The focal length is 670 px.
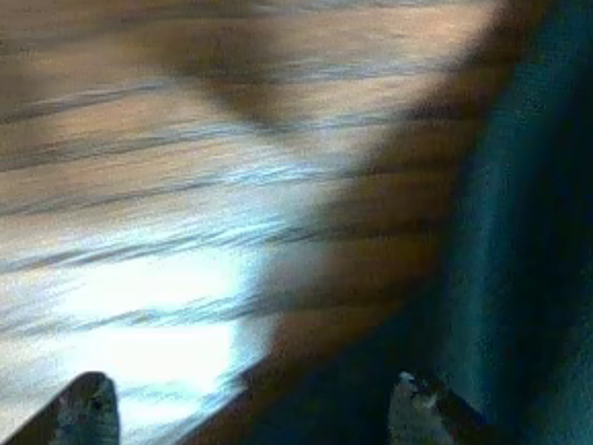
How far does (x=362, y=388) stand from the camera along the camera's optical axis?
0.472 feet

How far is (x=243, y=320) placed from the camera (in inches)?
5.55

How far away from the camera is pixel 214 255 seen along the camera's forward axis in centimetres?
13.5

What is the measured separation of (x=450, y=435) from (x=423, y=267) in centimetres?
6.9

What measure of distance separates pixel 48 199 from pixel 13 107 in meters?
0.019

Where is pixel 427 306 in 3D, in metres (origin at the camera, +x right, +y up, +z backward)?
(0.027, -0.017, -0.143)

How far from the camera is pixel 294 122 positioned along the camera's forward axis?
128 mm

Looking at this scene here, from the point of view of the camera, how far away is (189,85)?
0.399 feet

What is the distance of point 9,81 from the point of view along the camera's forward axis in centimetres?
11.5

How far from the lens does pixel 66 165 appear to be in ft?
0.403

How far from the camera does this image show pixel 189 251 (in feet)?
0.437

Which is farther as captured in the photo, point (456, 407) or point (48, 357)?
point (48, 357)

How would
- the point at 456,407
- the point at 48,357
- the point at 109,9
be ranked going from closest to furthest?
1. the point at 456,407
2. the point at 109,9
3. the point at 48,357

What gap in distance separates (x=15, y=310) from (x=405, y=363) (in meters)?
0.080

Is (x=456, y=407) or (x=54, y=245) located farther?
(x=54, y=245)

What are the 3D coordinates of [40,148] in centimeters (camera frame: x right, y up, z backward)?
(-4.8, 1.4, -12.1)

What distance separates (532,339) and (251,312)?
0.179 ft

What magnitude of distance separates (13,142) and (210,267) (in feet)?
0.148

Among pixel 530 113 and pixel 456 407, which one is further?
pixel 530 113

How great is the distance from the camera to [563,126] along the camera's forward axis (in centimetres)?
12.5

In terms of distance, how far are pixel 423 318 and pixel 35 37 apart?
0.094 meters

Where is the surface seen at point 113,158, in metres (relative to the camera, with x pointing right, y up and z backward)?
(-0.035, 0.012, -0.124)

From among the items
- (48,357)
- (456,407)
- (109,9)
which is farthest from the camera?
(48,357)
